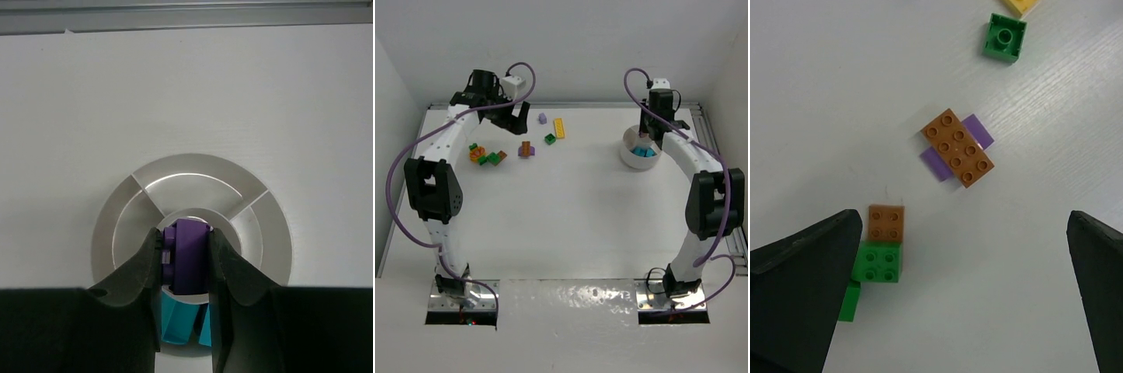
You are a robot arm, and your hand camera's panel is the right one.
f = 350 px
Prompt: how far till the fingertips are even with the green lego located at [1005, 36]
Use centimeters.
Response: 20.6 cm.

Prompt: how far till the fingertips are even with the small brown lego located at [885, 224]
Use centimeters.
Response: 8.6 cm.

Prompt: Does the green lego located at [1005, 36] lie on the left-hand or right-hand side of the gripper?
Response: Right.

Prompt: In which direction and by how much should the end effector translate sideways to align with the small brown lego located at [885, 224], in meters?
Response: 0.076 m to the left.

